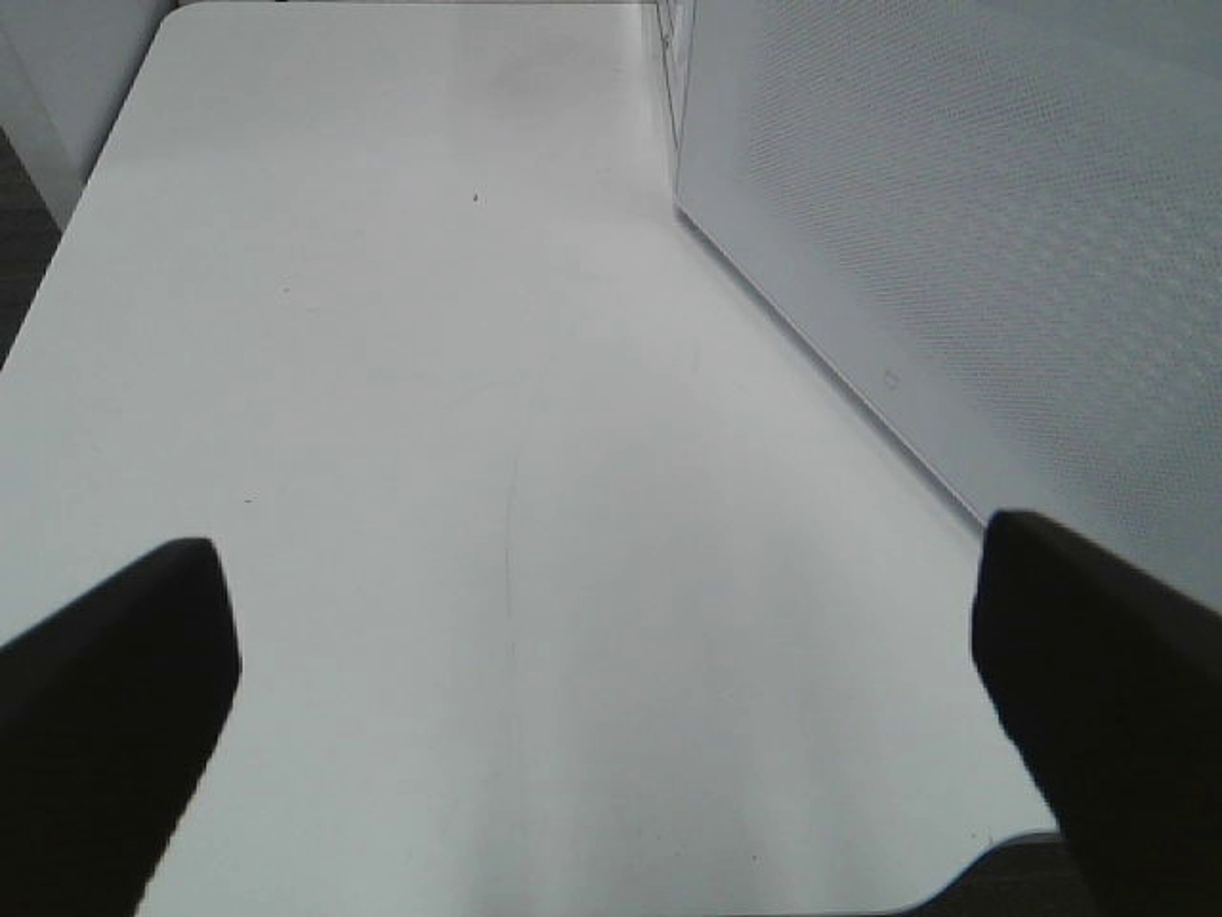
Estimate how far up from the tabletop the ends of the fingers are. 24.6 centimetres
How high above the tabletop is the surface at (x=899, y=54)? 17.4 centimetres
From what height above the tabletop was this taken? 36.0 centimetres
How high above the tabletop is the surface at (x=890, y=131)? 14.5 centimetres
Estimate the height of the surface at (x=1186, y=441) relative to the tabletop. 12.5 centimetres
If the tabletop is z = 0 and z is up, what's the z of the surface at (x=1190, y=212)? 18.9 centimetres
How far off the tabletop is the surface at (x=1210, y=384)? 14.7 centimetres
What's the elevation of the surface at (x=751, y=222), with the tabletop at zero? 4.7 centimetres
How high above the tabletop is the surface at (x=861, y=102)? 14.7 centimetres
